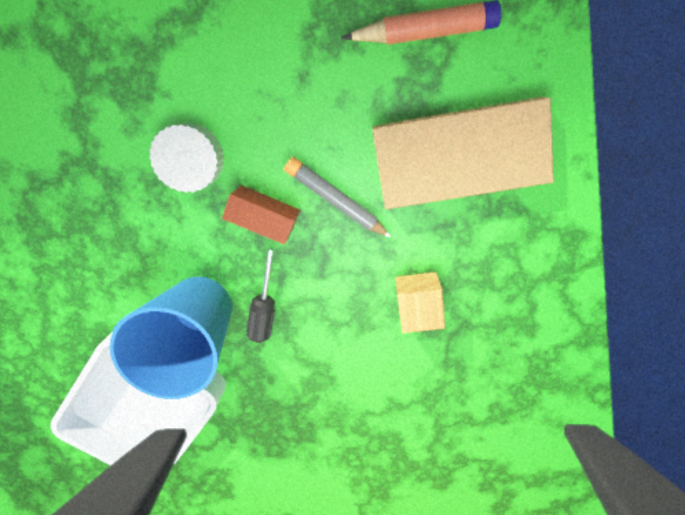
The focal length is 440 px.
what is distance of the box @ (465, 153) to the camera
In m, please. The z-distance from the camera to the box @ (465, 153) is 0.329 m.
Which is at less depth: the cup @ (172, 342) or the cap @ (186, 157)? Weighing the cup @ (172, 342) against the cap @ (186, 157) for camera distance, the nearer is the cap.
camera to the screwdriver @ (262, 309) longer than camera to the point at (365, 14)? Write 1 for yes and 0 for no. 1
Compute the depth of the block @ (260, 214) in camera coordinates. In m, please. The range from the camera to the block @ (260, 214) is 0.346 m.
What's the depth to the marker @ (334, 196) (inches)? Along the camera's viewing axis, the marker @ (334, 196) is 14.0 in out.
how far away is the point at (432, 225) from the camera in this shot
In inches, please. In camera coordinates, the point at (432, 225) has a depth of 14.7 in.
